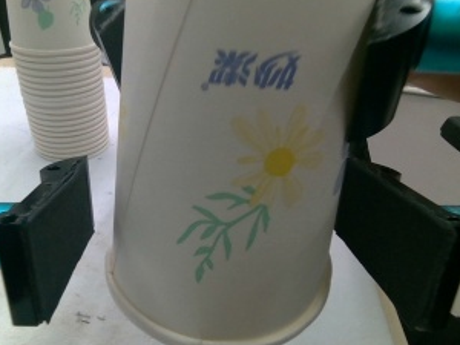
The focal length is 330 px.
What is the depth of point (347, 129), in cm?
6.4
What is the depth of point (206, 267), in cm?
7.2
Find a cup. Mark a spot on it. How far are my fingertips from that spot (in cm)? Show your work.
Where the fingertips would meet: pixel (212, 195), depth ≈ 11.4 cm
Cup: pixel (241, 74), depth ≈ 5.5 cm
Forward = object depth − fingertip depth = 5.5 − 11.4 = -5.9 cm
Right of the fingertips ≈ 0.0 cm
Down from the fingertips ≈ -2.4 cm
Distance = √(forward² + right² + down²) = √((-5.9)² + 0.0² + (-2.4)²) = 6.4 cm
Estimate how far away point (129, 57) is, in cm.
6.5
